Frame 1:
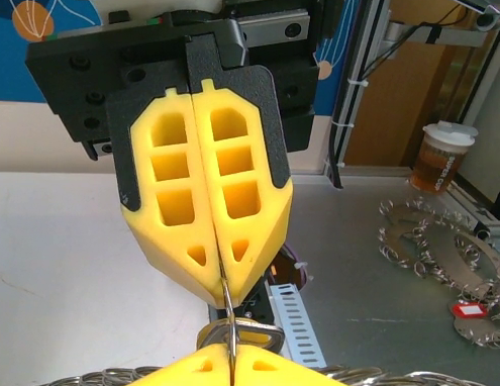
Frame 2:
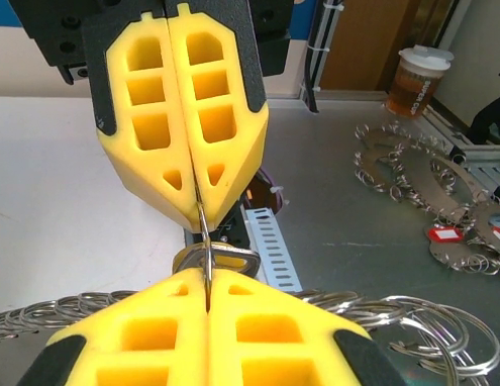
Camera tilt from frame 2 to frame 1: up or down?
up
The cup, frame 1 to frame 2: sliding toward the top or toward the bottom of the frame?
toward the top
